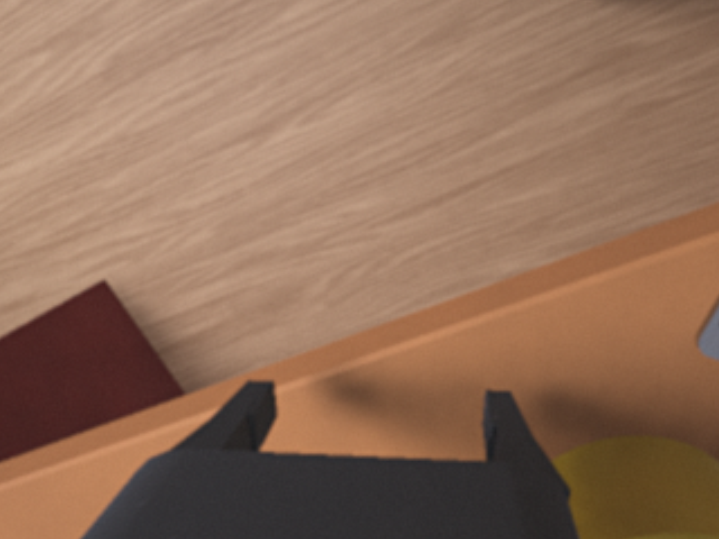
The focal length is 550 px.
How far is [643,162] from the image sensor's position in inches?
33.29

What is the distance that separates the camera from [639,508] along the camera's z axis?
147 millimetres

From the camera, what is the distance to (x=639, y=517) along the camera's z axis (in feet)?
0.470

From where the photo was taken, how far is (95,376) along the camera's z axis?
958 mm

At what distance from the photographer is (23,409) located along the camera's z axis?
0.819 meters

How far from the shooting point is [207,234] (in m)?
1.018

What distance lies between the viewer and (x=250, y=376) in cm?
22.6

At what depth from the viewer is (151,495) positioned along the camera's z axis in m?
0.103
